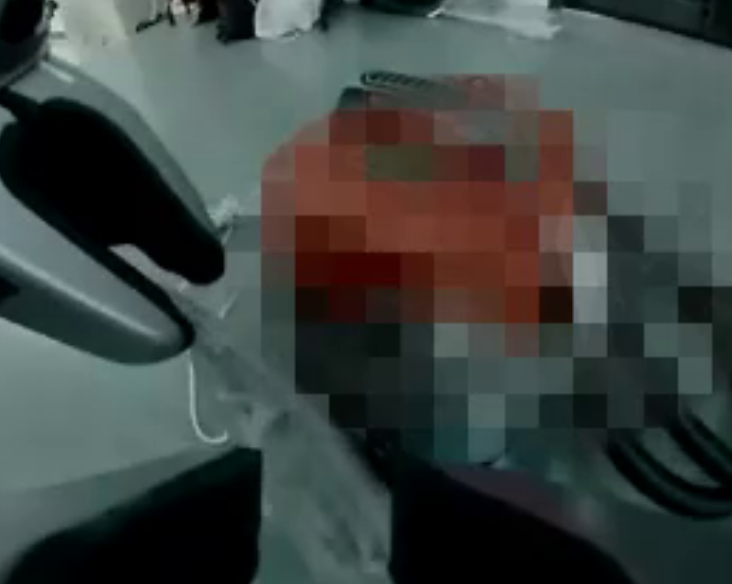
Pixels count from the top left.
Say which is nearer to the lens: the vacuum located at (429, 259) or the point at (412, 24). Tell me briefly.
Answer:
Should be the vacuum located at (429, 259).
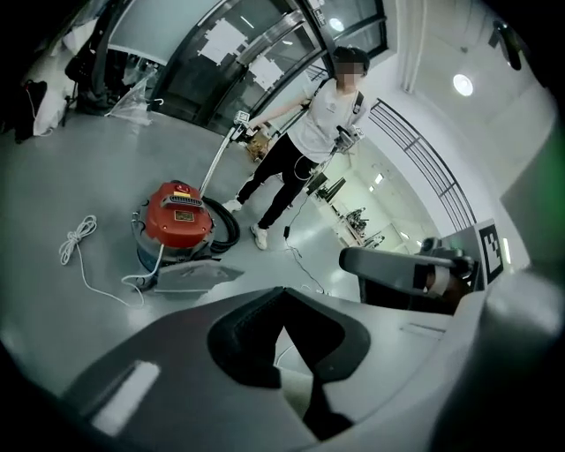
Say which is nearer to the lens: the point at (197, 158) or the point at (269, 182). Tell me briefly.
Answer:
Should be the point at (197, 158).
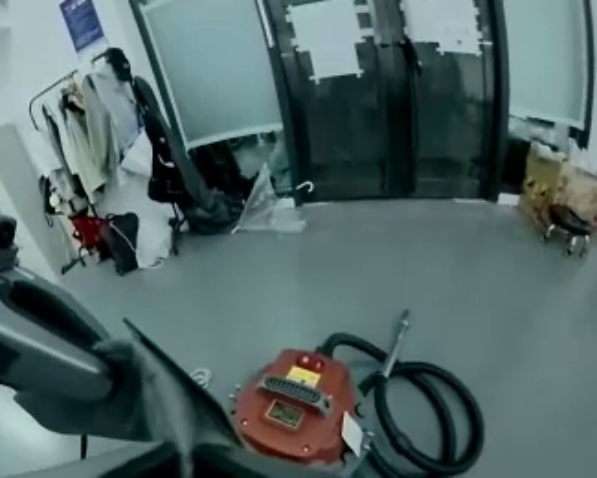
Say which is nearer to the lens: the vacuum cleaner located at (296, 405) or the point at (432, 175). Tell me briefly.
Answer:
Should be the vacuum cleaner located at (296, 405).
